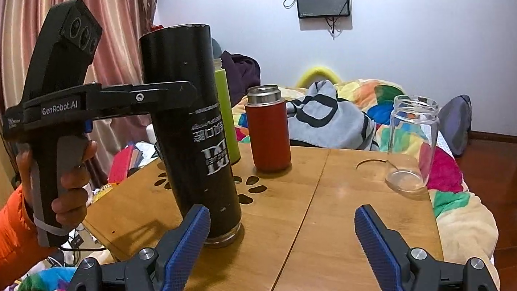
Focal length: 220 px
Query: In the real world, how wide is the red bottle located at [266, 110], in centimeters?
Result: 5.7 centimeters
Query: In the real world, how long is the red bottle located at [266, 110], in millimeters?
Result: 129 millimeters
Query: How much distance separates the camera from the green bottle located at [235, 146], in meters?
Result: 0.382 meters
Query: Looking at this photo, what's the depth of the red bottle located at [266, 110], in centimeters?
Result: 30.0 centimeters
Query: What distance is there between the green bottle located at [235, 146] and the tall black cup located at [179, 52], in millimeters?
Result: 256 millimeters
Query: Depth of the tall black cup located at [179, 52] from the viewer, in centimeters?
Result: 13.3 centimeters
